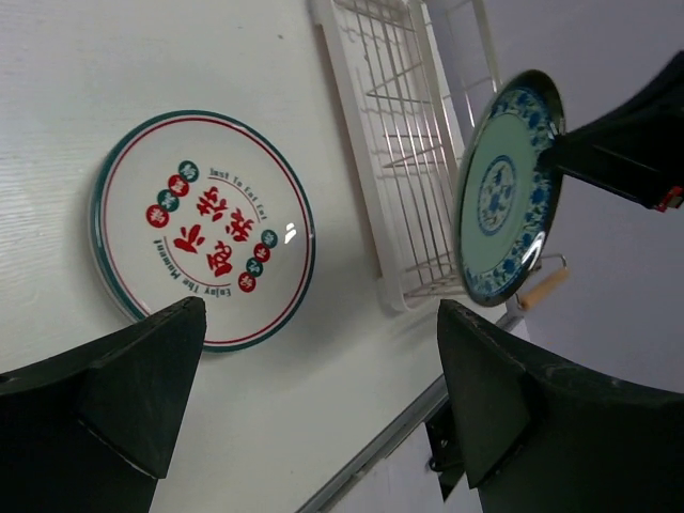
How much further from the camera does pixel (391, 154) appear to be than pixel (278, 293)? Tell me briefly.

By about 18.7 centimetres.

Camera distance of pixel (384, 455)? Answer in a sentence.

I'd say 49.9 centimetres.

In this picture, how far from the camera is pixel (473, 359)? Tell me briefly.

Around 10.8 centimetres.

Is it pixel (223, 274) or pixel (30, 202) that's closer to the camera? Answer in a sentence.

Pixel (30, 202) is in front.

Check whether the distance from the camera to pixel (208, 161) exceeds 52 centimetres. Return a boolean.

false

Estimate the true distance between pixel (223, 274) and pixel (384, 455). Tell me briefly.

Roughly 30.4 centimetres in a straight line.

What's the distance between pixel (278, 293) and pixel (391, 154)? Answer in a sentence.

That's roughly 28.8 centimetres.

